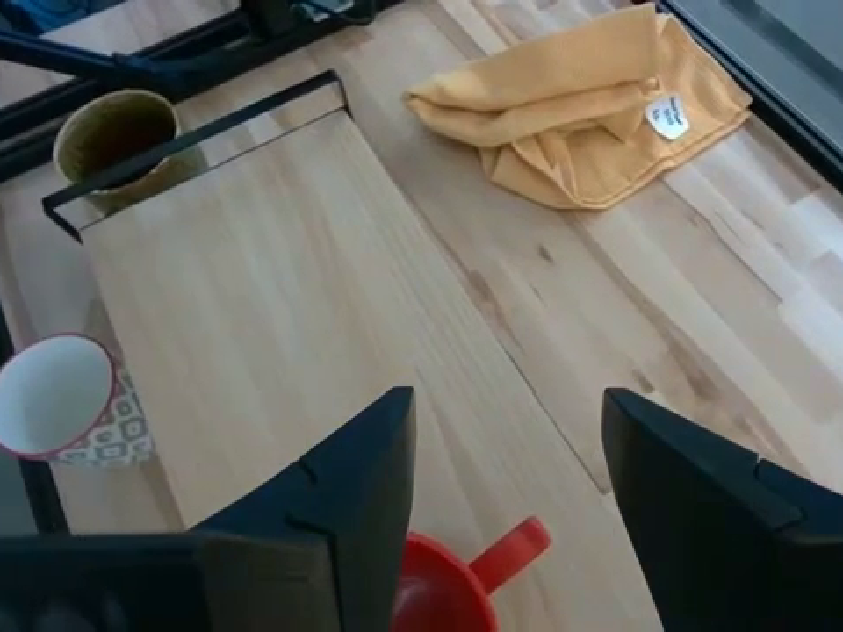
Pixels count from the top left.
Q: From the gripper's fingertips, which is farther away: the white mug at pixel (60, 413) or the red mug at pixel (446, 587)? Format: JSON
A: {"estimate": "white mug"}
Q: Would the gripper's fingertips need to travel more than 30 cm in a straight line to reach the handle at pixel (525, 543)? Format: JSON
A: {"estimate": false}
